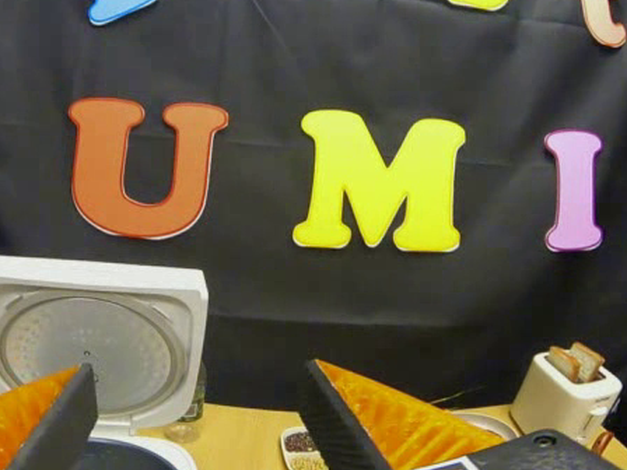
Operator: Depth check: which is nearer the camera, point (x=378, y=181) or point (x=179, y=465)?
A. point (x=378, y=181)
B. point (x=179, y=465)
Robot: B.
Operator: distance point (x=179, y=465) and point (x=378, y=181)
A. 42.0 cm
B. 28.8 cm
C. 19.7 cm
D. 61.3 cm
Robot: D.
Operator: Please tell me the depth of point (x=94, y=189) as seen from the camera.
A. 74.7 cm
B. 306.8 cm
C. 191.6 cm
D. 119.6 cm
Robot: A.
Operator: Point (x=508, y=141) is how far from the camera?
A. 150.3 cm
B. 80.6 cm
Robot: B.
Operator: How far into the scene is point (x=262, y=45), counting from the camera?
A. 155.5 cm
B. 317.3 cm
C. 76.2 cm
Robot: C.
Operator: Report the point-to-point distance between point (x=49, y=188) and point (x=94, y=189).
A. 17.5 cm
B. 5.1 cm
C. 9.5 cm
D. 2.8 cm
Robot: C.
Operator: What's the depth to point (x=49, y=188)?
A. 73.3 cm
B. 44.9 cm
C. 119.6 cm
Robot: A.
